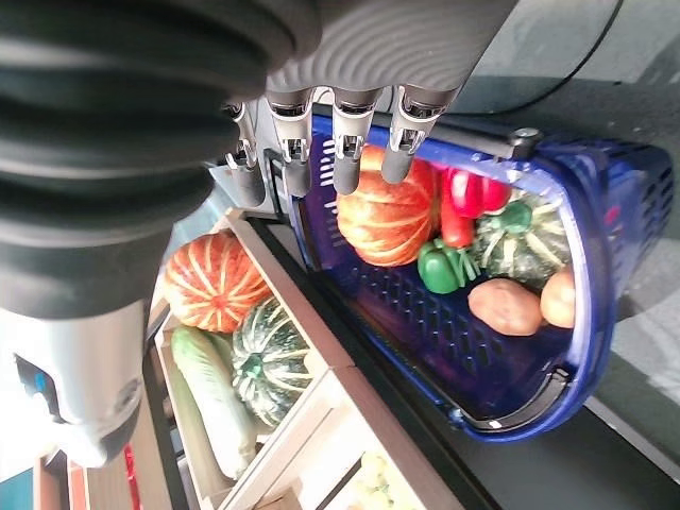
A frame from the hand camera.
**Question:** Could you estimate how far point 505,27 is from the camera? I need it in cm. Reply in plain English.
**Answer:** Looking through the camera, point 505,27 is about 51.3 cm away.

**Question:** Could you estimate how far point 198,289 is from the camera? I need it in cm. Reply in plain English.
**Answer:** Looking through the camera, point 198,289 is about 64.8 cm away.

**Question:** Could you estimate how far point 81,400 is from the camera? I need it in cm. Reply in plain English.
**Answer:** Looking through the camera, point 81,400 is about 7.3 cm away.

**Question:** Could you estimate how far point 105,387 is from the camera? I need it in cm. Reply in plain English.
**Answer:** Looking through the camera, point 105,387 is about 7.5 cm away.

